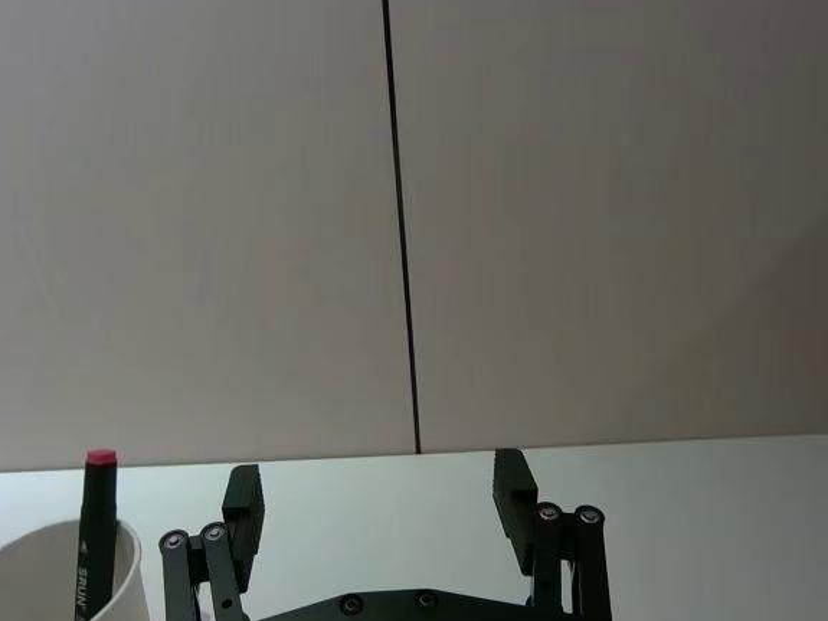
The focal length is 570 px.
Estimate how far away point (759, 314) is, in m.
0.43
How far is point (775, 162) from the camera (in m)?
0.39
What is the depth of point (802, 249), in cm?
41.1
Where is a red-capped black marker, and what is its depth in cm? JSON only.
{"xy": [100, 505], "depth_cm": 28.9}
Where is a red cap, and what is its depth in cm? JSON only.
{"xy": [100, 457], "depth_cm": 29.7}
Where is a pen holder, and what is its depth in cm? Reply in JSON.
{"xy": [10, 605], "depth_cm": 29.1}
